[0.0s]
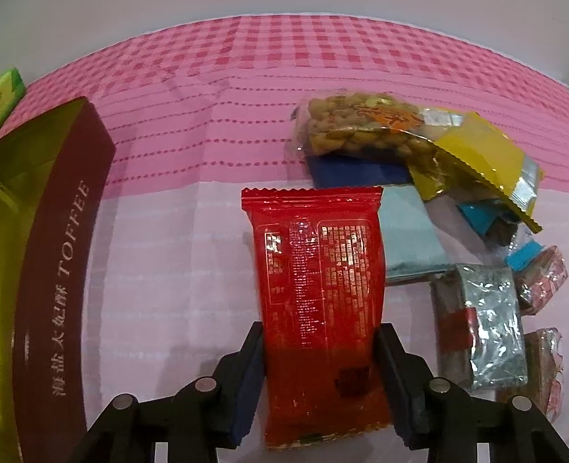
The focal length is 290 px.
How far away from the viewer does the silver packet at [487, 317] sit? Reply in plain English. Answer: Judging by eye, the silver packet at [487, 317] is 98 millimeters from the camera.
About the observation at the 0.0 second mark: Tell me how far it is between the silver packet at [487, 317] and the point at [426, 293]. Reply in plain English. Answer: The estimated distance from the point at [426, 293] to the silver packet at [487, 317] is 37 millimeters.
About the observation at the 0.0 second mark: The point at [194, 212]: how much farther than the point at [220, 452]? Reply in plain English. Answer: Along the viewing axis, the point at [194, 212] lies beyond the point at [220, 452] by 58 millimeters.
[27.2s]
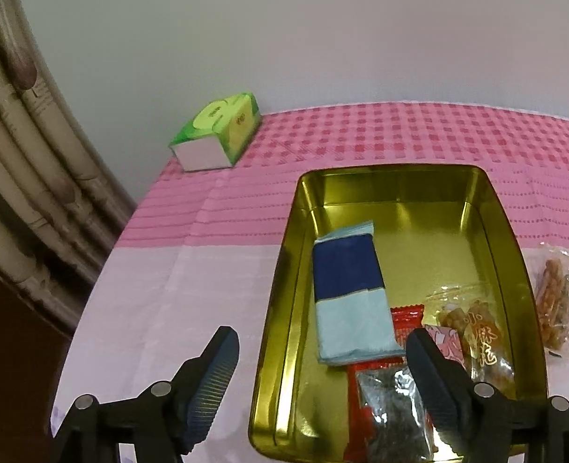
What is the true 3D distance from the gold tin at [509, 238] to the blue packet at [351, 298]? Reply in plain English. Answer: The Euclidean distance from the gold tin at [509, 238] to the blue packet at [351, 298] measures 129 millimeters.
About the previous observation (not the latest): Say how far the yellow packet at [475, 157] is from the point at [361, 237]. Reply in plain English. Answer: A string stretched from the yellow packet at [475, 157] to the point at [361, 237] would measure 76 millimeters.
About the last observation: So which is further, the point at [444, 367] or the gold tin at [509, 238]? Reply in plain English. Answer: As for the point at [444, 367] and the gold tin at [509, 238], the farther away is the gold tin at [509, 238].
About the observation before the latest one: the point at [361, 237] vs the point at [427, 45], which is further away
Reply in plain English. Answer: From the camera's viewpoint, the farther of the point at [361, 237] and the point at [427, 45] is the point at [427, 45].
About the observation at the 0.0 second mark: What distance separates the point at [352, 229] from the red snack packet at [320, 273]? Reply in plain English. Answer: Going straight from the point at [352, 229] to the red snack packet at [320, 273] covers 21 millimeters.
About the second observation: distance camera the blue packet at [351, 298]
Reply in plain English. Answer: Seen from the camera, the blue packet at [351, 298] lies at a depth of 192 millimeters.
